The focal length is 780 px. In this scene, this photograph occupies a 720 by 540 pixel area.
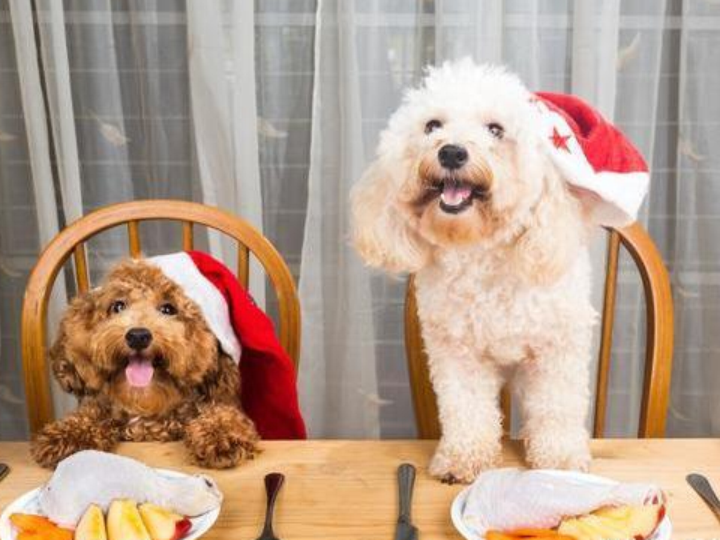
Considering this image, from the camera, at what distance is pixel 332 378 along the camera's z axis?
1772 mm

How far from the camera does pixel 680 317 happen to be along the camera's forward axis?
1748mm

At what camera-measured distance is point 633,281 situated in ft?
5.60

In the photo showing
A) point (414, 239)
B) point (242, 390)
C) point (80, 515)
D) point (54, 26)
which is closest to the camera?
point (80, 515)

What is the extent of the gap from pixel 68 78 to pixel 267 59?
41 centimetres

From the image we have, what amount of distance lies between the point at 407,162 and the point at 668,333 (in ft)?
1.79

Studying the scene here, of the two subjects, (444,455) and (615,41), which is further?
(615,41)

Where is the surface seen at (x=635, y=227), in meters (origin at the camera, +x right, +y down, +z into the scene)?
(0.42, -0.07, 1.21)

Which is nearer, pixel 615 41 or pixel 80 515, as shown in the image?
pixel 80 515

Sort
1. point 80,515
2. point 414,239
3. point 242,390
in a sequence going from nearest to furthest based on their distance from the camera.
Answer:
point 80,515
point 414,239
point 242,390

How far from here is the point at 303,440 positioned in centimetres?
106

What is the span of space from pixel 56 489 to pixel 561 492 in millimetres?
485

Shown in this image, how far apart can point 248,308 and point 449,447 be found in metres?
0.33

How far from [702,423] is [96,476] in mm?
1459

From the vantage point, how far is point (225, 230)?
1.24 meters

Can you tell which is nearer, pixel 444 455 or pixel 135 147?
pixel 444 455

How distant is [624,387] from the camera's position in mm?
1756

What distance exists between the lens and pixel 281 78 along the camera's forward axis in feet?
5.45

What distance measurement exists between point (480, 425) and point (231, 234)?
524 millimetres

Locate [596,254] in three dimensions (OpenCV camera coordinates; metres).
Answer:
(0.48, -0.03, 1.62)

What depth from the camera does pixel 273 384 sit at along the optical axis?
1110 millimetres

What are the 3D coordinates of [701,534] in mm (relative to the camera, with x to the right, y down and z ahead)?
(337, 262, 785)

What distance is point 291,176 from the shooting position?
1.71 metres
